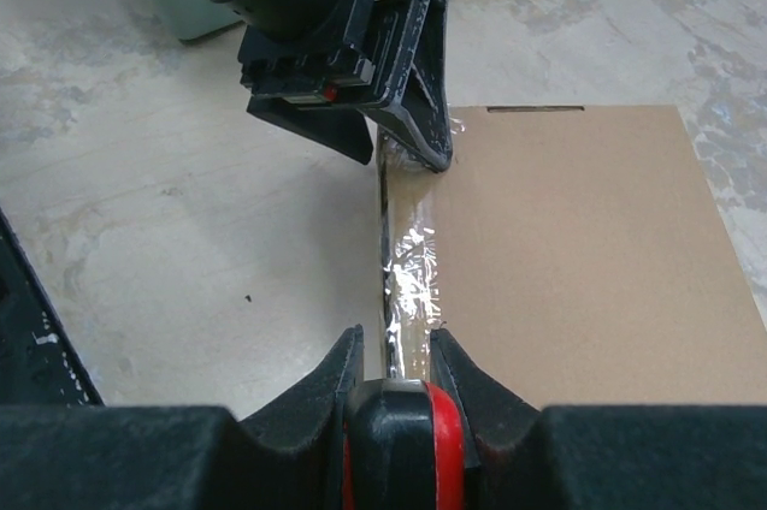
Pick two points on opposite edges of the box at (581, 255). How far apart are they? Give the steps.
Real size ≈ 18.1 cm
Edges: (384, 258), (734, 254)
Size in the image = √((734 − 384)² + (258 − 254)²) = 350 px
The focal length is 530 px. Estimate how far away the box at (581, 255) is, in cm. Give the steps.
Depth = focal length × real size / size in the image = 530 × 18.1 / 350 = 27.4 cm
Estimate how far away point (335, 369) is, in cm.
10.8
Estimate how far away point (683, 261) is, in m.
0.264
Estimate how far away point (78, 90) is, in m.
0.386
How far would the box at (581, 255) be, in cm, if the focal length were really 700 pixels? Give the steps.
Depth = focal length × real size / size in the image = 700 × 18.1 / 350 = 36.2 cm
